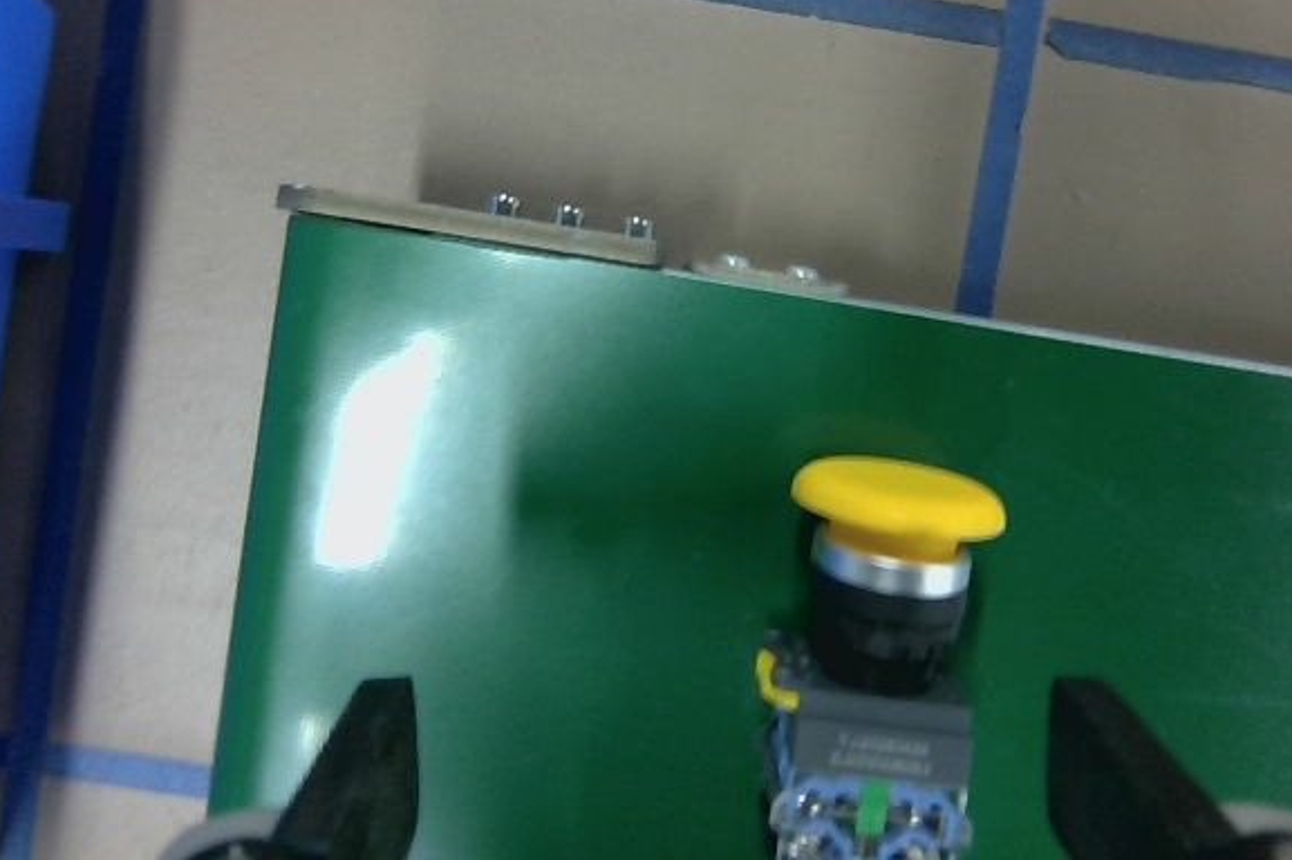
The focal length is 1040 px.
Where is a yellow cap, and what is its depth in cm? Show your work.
Location: (887, 507)
Endpoints: (791, 491), (1003, 527)
Apparent size = sqrt((1003 - 791)^2 + (527 - 491)^2) = 215 px
Actual size: about 4.4 cm
Depth = focal length * actual size / apparent size = 1040 * 4.4 / 215 = 21.3 cm
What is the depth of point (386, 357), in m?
0.22
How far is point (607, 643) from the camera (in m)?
0.22
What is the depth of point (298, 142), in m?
0.28
